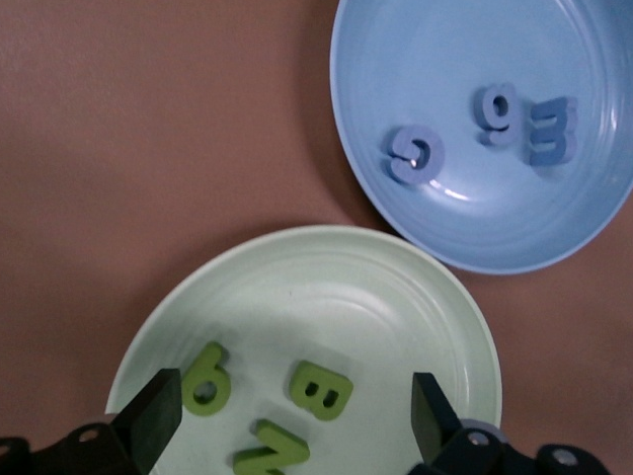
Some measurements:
Question: What's the distance from my viewpoint to point (503, 326)?
Answer: 240 mm

Question: Estimate the true distance between point (475, 146) and point (308, 162).
Answer: 98 mm

Question: How much further from the camera does point (475, 146) appear to be than point (100, 122)?
Answer: 43 mm

